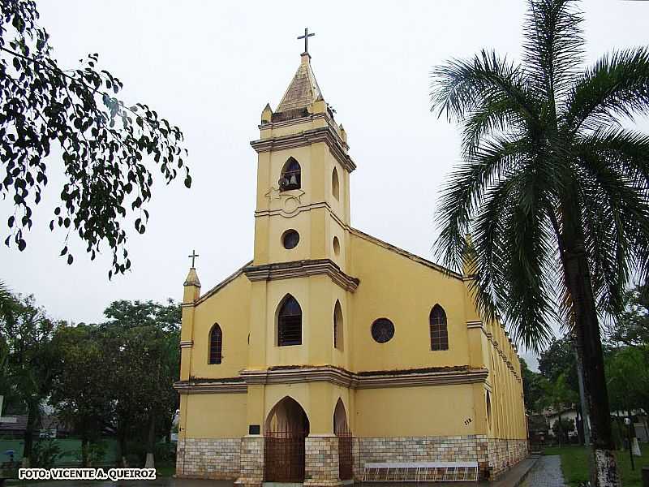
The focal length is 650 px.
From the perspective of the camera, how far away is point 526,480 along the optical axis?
77.8ft

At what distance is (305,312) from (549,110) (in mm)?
12923

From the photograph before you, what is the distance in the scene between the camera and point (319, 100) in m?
26.1

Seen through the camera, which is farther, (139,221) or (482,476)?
(482,476)

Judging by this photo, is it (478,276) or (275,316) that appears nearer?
(478,276)

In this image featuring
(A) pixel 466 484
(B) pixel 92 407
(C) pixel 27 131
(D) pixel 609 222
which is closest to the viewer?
(C) pixel 27 131

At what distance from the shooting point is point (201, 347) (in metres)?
27.3

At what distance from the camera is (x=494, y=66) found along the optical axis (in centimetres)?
1316

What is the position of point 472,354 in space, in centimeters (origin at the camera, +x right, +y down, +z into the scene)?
(534, 400, 2331)

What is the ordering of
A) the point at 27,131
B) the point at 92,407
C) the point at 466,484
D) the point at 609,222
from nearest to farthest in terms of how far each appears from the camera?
1. the point at 27,131
2. the point at 609,222
3. the point at 466,484
4. the point at 92,407

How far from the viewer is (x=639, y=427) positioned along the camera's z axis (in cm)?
5978

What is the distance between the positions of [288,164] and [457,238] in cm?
1433

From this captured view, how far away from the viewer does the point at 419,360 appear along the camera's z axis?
79.3 ft

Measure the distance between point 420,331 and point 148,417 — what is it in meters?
16.9

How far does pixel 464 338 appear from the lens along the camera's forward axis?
77.8ft

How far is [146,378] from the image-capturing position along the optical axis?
103ft

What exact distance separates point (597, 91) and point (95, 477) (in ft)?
70.9

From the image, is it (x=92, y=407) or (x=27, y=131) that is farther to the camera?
(x=92, y=407)

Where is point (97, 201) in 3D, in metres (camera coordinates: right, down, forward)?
(-2.40, -0.44, 6.84)

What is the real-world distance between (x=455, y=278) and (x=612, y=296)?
448 inches

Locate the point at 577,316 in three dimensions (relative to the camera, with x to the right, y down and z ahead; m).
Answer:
(4.72, 1.37, 12.07)

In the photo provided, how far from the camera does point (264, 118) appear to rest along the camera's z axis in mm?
26906

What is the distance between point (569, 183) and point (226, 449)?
722 inches
